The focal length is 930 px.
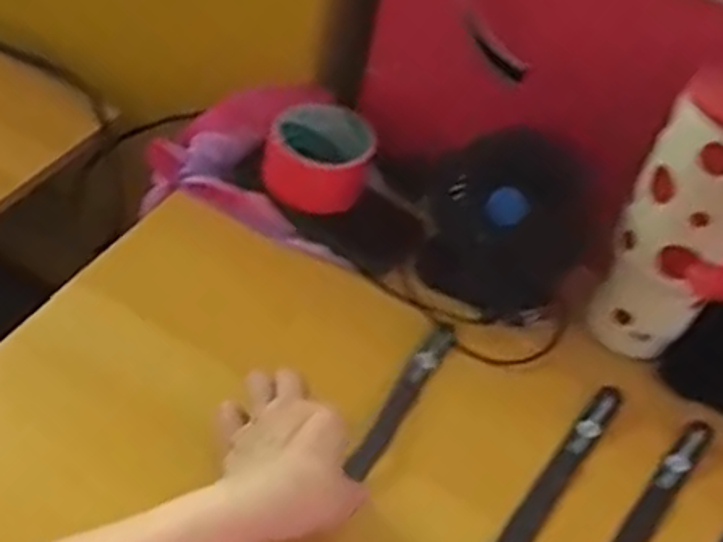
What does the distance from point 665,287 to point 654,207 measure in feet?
0.229

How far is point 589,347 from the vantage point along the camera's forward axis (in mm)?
753

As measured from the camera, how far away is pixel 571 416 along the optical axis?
27.59 inches

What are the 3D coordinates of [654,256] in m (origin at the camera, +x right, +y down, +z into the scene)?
(0.199, -0.009, 0.692)

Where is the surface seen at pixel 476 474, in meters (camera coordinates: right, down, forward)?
(0.074, 0.138, 0.643)

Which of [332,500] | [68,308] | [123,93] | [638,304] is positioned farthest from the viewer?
[123,93]

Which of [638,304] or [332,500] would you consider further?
[638,304]

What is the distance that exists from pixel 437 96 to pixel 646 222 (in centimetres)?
21.4

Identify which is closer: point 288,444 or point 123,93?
point 288,444

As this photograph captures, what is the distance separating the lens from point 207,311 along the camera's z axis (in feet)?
2.190

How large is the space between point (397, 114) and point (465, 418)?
11.68 inches

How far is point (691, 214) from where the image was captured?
0.654 m

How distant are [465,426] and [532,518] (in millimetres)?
80

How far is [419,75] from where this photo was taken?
0.815 metres

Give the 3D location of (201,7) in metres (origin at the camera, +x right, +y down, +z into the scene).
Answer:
(-0.249, -0.400, 1.421)

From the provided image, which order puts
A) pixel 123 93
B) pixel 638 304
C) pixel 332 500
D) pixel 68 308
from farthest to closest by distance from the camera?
pixel 123 93, pixel 638 304, pixel 68 308, pixel 332 500

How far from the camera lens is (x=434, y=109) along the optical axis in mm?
820

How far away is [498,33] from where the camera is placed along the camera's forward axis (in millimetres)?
737

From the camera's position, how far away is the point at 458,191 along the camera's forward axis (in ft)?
2.390

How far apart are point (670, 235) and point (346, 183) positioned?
263 millimetres

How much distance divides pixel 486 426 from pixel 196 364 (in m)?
0.210

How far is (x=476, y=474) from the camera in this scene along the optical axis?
2.109 ft
